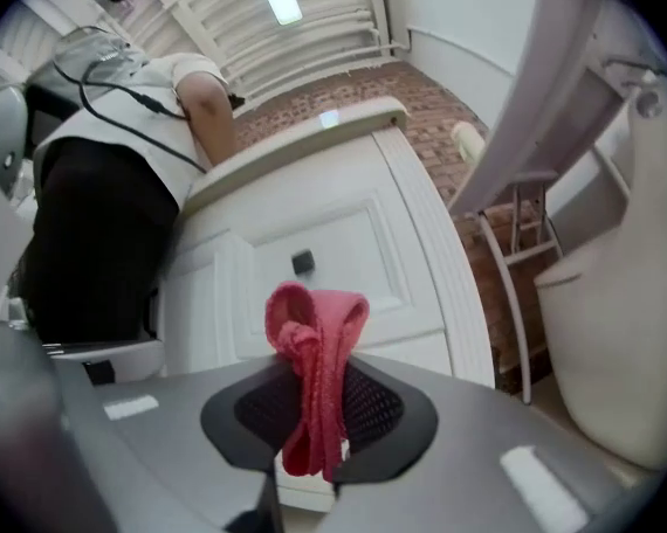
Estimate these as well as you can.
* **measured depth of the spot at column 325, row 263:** 229 millimetres
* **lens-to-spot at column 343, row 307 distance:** 88 millimetres
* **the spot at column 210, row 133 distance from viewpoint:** 325 millimetres
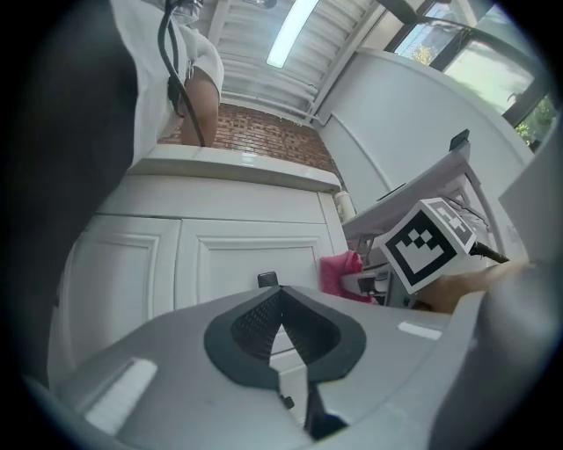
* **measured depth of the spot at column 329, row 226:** 305 millimetres
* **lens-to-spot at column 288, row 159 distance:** 1165 millimetres
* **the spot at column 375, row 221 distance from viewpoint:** 525 millimetres
